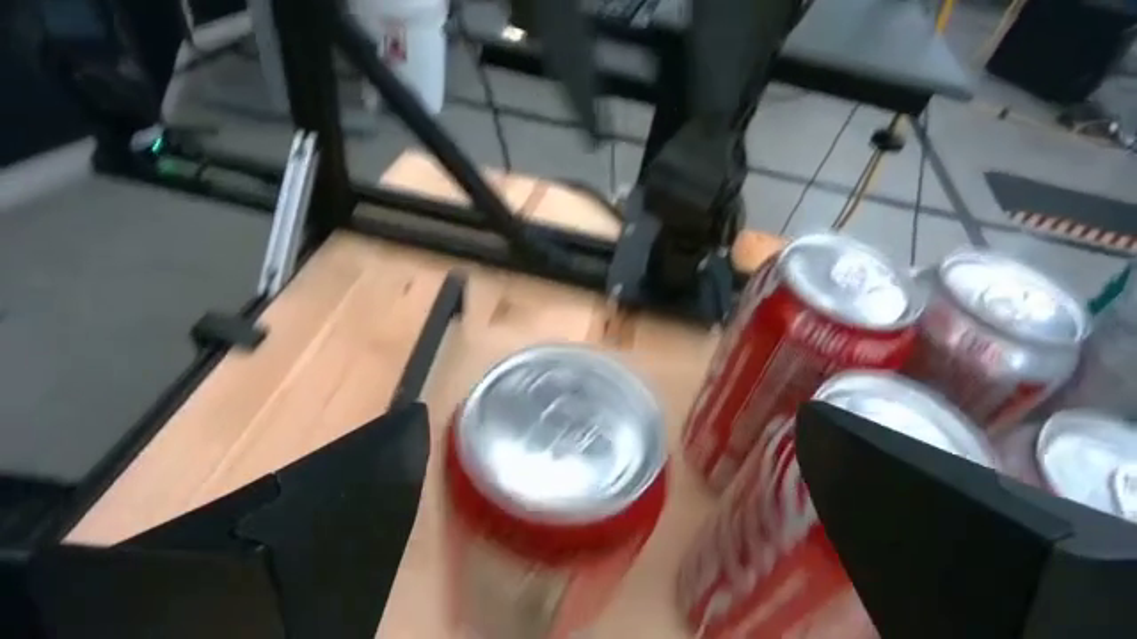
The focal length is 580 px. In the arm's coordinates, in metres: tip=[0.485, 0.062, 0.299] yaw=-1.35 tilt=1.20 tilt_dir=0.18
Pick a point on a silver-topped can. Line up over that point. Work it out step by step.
Silver-topped can: at (1004, 322)
Where the gripper would land: (580, 547)
Error right in the image ≈ 0.152 m
Error up in the image ≈ 0.084 m
Image right, in the arm's axes = (cos(yaw), sin(yaw)) = (cos(-1.35), sin(-1.35)) = (0.219, -0.976)
Image up, in the arm's axes = (-sin(yaw), cos(yaw)) = (0.976, 0.219)
Move = error right × image right + error up × image up = 0.152 × (0.219, -0.976) + 0.084 × (0.976, 0.219) = (0.115, -0.130) m
New position = tip + move = (0.485, 0.062) + (0.115, -0.130) = (0.600, -0.068) m
Length of the move = √(0.115² + (-0.130)²) = 0.174 m
Lined up to begin with (within 0.02 m)? 0.174 ≥ 0.02, so no
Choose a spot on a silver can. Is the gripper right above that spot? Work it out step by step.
Silver can: at (1088, 441)
Where the gripper would land: (580, 547)
Error right in the image ≈ 0.155 m
Error up in the image ≈ 0.036 m
Image right, in the arm's axes = (cos(yaw), sin(yaw)) = (cos(-1.35), sin(-1.35)) = (0.219, -0.976)
Image up, in the arm's axes = (-sin(yaw), cos(yaw)) = (0.976, 0.219)
Move = error right × image right + error up × image up = 0.155 × (0.219, -0.976) + 0.036 × (0.976, 0.219) = (0.069, -0.143) m
New position = tip + move = (0.485, 0.062) + (0.069, -0.143) = (0.554, -0.081) m
Length of the move = √(0.069² + (-0.143)²) = 0.159 m
Lined up (within 0.02 m)? 0.159 ≥ 0.02, so no
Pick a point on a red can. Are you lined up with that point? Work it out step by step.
Red can: at (764, 579)
Where the gripper would land: (580, 547)
Error right in the image ≈ 0.069 m
Error up in the image ≈ 0.016 m, after correcting for the viewing angle (in raw pixels, the point is below the landing spot)
Image right, in the arm's axes = (cos(yaw), sin(yaw)) = (cos(-1.35), sin(-1.35)) = (0.219, -0.976)
Image up, in the arm's axes = (-sin(yaw), cos(yaw)) = (0.976, 0.219)
Move = error right × image right + error up × image up = 0.069 × (0.219, -0.976) + 0.016 × (0.976, 0.219) = (0.031, -0.064) m
New position = tip + move = (0.485, 0.062) + (0.031, -0.064) = (0.516, -0.002) m
Length of the move = √(0.031² + (-0.064)²) = 0.071 m
Lined up (within 0.02 m)? 0.071 ≥ 0.02, so no
